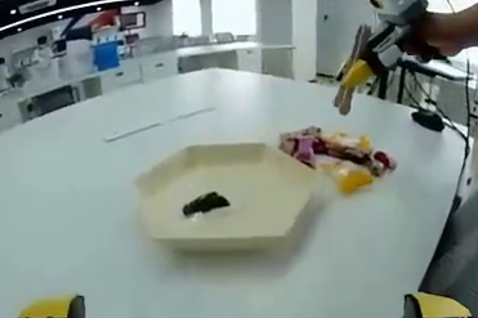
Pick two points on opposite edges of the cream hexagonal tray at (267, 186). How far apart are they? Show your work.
Physical size ≈ 20.6 cm
Opposite edges: (141, 196), (311, 196)
Size in pixels = 311 - 141 = 170 px
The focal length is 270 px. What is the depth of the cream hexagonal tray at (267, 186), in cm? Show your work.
Depth = focal length × physical size / size in pixels = 270 × 20.6 / 170 = 32.7 cm
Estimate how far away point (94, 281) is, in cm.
22.2
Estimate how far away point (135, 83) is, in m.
2.275
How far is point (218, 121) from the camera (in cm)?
59.0
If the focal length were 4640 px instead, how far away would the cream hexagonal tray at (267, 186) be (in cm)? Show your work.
Depth = focal length × physical size / size in pixels = 4640 × 20.6 / 170 = 562.3 cm
